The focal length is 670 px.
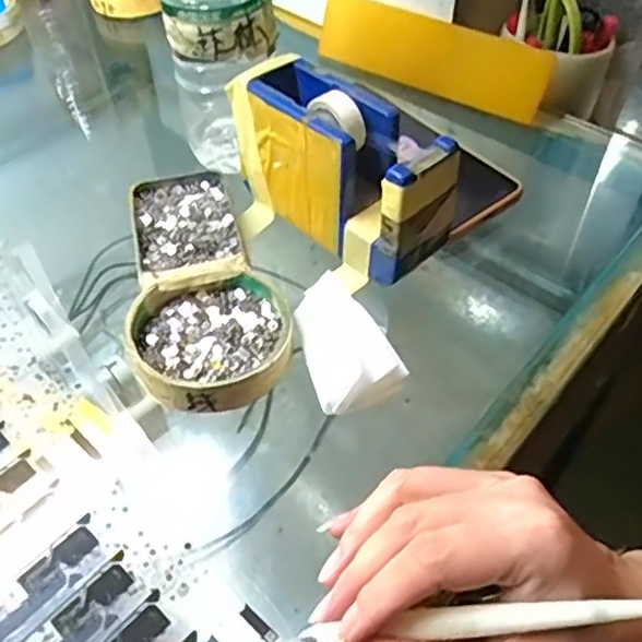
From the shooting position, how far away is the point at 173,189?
426mm

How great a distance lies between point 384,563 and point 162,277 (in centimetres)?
19.5

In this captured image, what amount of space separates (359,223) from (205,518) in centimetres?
22.5

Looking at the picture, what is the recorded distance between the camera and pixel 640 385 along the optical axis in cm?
132.1

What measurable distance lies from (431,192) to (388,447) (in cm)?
23.0

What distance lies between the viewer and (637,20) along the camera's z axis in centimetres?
51.5

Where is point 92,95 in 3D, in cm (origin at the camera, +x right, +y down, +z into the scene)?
(-26.0, -25.7, 76.4)

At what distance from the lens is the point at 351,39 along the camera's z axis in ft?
1.774

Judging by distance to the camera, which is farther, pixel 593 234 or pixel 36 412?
pixel 593 234

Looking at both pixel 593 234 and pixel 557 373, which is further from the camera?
pixel 593 234

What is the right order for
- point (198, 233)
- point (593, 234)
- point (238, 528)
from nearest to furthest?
point (198, 233)
point (238, 528)
point (593, 234)

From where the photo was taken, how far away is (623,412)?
1.394 meters

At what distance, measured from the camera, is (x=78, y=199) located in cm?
70.8

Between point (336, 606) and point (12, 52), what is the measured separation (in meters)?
0.578

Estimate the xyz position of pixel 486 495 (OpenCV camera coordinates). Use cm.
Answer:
(6.3, 6.6, 25.4)

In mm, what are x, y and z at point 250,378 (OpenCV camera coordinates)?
(-34, 28, 324)

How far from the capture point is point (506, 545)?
226mm

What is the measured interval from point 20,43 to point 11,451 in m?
0.461

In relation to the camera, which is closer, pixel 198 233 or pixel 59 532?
pixel 59 532

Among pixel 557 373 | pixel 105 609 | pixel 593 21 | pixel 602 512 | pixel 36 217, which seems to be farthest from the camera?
pixel 602 512

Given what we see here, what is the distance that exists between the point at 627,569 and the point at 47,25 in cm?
70.0

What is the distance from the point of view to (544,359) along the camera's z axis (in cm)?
35.5

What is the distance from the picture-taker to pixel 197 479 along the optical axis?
0.465m
